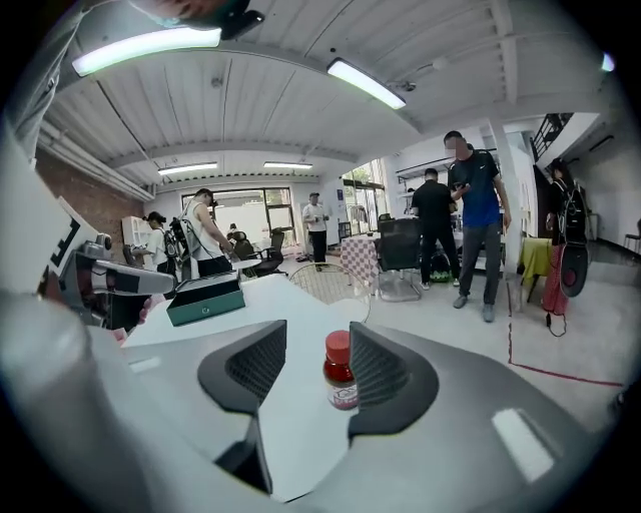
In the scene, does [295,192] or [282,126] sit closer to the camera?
[282,126]

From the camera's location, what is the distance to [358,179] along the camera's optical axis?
206.19 inches

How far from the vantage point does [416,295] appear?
171.4 cm

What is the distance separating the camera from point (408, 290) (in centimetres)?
189.3

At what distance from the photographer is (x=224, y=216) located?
4.193 m

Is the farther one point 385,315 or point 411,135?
point 411,135

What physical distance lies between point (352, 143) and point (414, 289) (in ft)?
11.096

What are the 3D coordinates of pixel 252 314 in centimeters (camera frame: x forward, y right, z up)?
(39.1, -18.7, -17.7)

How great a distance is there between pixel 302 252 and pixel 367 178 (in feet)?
12.179

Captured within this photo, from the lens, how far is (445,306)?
1.386m

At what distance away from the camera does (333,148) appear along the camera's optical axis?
10.996 feet

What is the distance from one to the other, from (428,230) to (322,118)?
8.194 feet

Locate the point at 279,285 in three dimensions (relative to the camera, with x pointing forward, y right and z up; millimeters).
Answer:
(611, -162, -139)

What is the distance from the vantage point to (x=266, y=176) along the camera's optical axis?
14.618ft

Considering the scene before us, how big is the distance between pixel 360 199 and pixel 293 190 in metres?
2.448

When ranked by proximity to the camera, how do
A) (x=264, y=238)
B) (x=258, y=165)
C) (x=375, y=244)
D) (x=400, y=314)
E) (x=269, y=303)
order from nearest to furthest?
(x=269, y=303)
(x=400, y=314)
(x=375, y=244)
(x=258, y=165)
(x=264, y=238)

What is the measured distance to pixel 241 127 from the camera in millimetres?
2005

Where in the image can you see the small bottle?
(341, 373)
